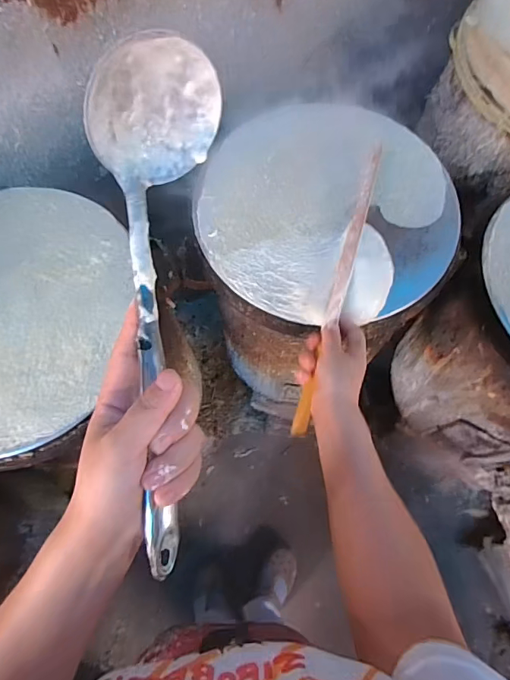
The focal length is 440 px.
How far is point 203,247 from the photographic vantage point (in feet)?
2.026

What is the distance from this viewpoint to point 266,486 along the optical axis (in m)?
1.354

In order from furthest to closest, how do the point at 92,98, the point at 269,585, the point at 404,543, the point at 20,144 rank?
the point at 269,585, the point at 20,144, the point at 404,543, the point at 92,98

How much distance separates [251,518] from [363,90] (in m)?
1.143

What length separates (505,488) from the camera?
3.228ft

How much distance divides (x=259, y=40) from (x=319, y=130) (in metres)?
0.364

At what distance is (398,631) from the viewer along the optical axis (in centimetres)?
34.8

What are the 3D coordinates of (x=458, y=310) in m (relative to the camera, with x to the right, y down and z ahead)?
(0.327, -0.048, 0.713)

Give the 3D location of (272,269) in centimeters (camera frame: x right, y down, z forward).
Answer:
(2.4, -9.5, 59.8)

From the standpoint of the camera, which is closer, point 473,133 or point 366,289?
point 366,289

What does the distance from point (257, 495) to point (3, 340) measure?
0.984m

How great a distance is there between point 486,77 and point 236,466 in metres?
1.146

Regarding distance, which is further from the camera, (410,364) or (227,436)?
(227,436)

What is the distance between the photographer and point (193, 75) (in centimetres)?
29.4

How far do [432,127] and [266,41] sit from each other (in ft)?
1.213

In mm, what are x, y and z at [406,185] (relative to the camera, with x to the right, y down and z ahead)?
(219, -223, 641)

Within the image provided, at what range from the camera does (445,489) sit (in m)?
1.321

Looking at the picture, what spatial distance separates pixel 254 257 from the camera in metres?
0.606

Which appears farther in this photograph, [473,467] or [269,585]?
[269,585]

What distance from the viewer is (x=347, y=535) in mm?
409

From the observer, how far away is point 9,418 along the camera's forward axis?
528 millimetres

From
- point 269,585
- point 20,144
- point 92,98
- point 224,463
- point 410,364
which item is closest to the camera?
point 92,98

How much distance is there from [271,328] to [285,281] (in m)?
0.073
